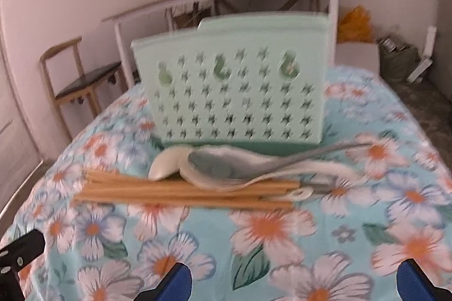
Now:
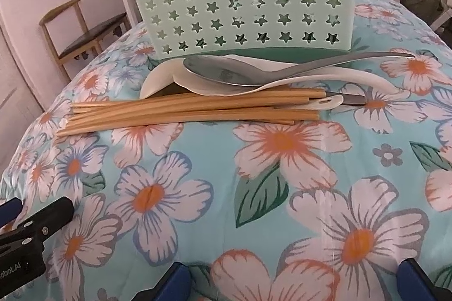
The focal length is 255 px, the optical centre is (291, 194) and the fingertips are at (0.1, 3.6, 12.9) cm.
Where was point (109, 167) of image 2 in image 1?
[130, 238]
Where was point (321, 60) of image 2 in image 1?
[297, 154]
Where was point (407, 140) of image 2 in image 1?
[360, 221]
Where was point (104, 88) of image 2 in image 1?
[114, 160]
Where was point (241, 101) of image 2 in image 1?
[235, 193]
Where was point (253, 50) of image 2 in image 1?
[242, 143]
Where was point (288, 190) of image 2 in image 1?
[269, 266]
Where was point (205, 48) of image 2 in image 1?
[202, 138]
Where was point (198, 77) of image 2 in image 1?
[200, 171]
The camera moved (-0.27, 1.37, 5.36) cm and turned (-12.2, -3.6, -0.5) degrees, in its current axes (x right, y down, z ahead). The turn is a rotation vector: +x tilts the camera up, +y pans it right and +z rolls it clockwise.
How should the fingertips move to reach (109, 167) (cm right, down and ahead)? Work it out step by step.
In image 1: (130, 238)
Lens distortion: too large to triangulate
Estimated depth ~ 13.9 cm
Right of the camera ~ -12.3 cm
Down from the camera ~ -1.9 cm
Offset = (right, down, depth) - fingertips = (-12.3, -1.9, 13.9) - (0.1, 3.6, 12.9) = (-12.4, -5.5, 1.0) cm
Would closing now pinch that exact spot? no
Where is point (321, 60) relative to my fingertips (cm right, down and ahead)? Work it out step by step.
In image 1: (297, 154)
Lens distortion: too large to triangulate
Estimated depth ~ 17.0 cm
Right of the camera ~ 2.3 cm
Down from the camera ~ -10.0 cm
Offset = (right, down, depth) - fingertips = (2.3, -10.0, 17.0) - (0.1, 3.6, 12.9) = (2.2, -13.6, 4.1) cm
Would closing now pinch that exact spot? no
